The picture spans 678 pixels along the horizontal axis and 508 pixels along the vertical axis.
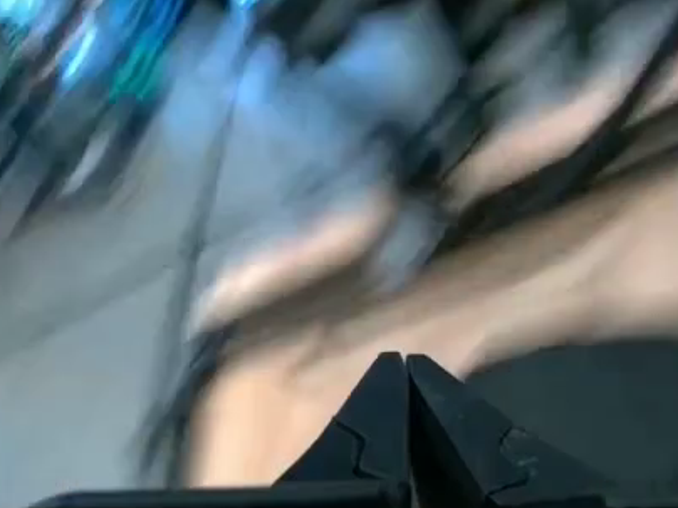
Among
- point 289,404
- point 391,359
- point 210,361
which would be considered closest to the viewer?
point 391,359

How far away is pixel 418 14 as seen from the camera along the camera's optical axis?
37.1cm

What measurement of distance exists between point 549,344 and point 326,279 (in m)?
0.30

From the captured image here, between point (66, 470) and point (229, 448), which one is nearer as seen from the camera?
point (229, 448)

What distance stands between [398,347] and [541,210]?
206 mm

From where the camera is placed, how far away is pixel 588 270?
493 millimetres

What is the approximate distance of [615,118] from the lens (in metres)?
0.49

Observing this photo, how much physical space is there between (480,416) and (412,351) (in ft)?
1.58

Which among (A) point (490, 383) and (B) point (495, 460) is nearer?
(B) point (495, 460)

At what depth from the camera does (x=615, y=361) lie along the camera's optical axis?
0.42 m

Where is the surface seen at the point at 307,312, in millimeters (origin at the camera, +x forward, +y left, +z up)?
(673, 38, -73)

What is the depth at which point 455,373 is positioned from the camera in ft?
1.64

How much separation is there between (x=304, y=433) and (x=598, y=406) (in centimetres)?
28.5

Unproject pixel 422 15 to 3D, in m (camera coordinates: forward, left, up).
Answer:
(0.373, -0.057, 0.161)

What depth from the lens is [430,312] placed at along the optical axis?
56.6cm

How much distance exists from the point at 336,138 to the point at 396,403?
0.47 m

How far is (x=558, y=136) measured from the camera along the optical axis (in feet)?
1.81

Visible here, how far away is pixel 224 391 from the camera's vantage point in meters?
0.67

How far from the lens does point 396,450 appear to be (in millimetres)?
65

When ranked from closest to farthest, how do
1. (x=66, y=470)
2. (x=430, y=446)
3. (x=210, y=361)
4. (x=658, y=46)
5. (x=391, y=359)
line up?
(x=430, y=446)
(x=391, y=359)
(x=658, y=46)
(x=210, y=361)
(x=66, y=470)

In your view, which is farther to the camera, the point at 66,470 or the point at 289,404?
the point at 66,470

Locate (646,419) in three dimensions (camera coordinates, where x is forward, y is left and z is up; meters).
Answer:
(0.383, -0.225, -0.121)

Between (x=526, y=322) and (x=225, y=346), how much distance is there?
0.40 metres
